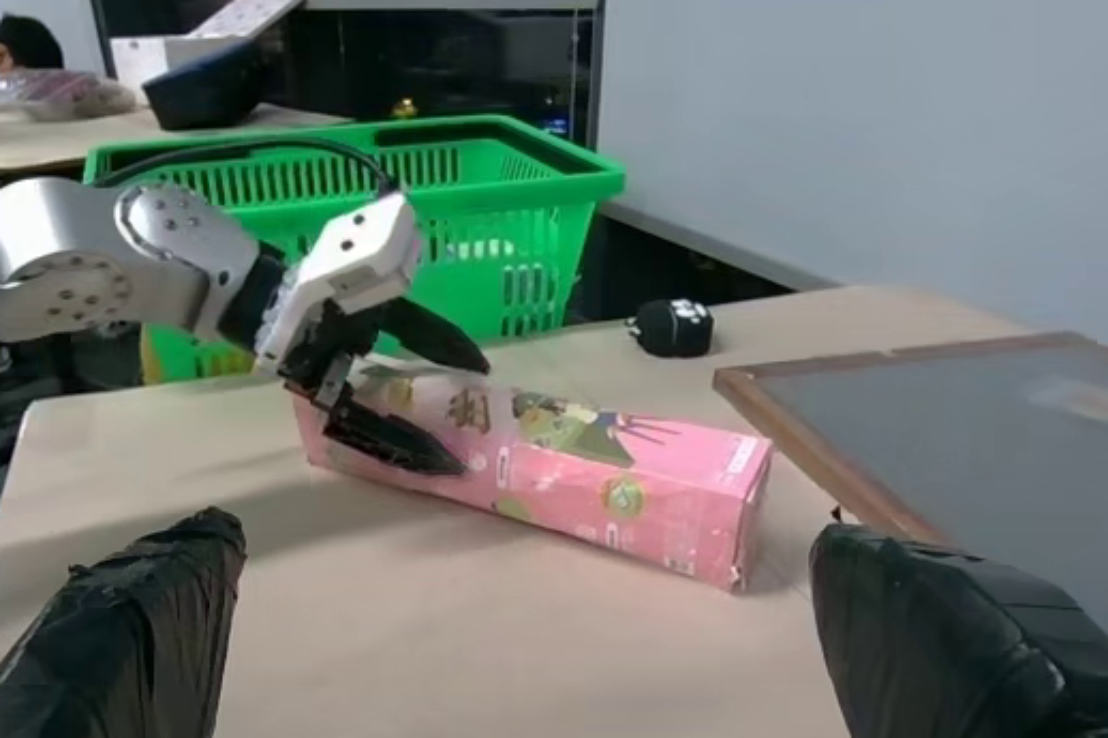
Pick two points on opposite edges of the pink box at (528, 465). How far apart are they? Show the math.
Physical span ≈ 6.3 cm
Endpoints: (517, 518), (543, 396)
Apparent span = √((543 - 517)² + (518 - 396)²) = 125 px
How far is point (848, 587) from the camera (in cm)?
9.1
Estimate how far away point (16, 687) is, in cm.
6.4
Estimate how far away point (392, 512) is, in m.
0.463
